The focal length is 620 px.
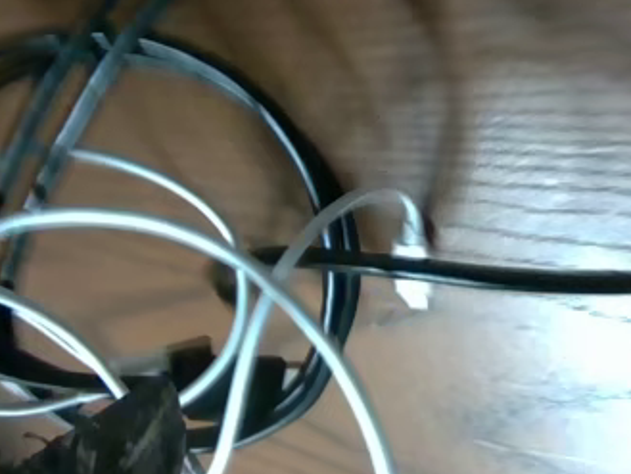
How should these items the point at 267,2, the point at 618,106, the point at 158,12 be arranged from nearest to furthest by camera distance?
the point at 618,106 → the point at 267,2 → the point at 158,12

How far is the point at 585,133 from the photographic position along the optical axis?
0.148 m

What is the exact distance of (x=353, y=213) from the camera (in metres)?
0.199

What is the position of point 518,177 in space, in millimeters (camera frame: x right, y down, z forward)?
(56, -16, 163)

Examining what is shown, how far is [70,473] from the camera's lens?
0.255 feet

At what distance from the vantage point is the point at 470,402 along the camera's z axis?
0.672 ft

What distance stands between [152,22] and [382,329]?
12.8cm

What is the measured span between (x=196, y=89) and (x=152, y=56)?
0.020 metres

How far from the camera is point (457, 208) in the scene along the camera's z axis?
17.8 centimetres

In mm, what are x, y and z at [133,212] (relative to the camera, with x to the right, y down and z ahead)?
(-70, -10, 257)

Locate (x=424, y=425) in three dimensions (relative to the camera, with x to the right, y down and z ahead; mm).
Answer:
(39, 67, 220)

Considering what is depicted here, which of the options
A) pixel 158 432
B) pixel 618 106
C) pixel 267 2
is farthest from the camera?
pixel 267 2

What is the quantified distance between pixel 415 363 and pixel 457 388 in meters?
0.016

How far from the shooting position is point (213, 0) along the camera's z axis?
0.639 ft

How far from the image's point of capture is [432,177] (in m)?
0.178

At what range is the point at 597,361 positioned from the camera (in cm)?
17.3

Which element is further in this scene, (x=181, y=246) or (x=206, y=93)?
(x=181, y=246)

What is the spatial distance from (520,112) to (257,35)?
0.276 feet

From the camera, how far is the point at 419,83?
0.168 m

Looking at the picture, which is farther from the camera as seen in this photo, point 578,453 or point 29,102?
point 29,102

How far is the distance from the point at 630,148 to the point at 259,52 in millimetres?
112

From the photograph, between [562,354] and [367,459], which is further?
[367,459]

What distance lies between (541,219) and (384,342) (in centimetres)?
7.5
